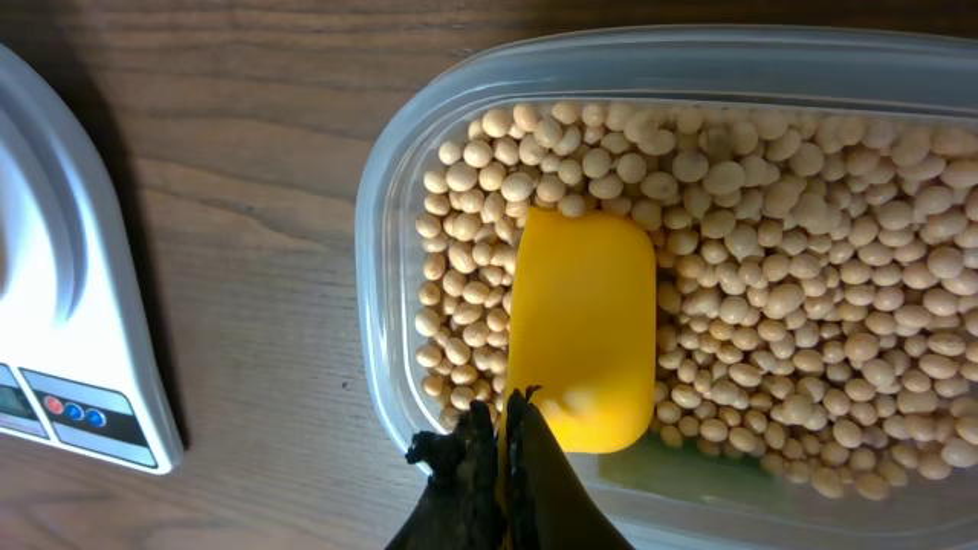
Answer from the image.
I want a half-size crop that includes the part of the white scale seen at (83, 397). Which half do I discard, left or right?
Right

The white scale seen at (83, 397) lands on which side, right or left, if the image is flipped top-to-bottom?
Left

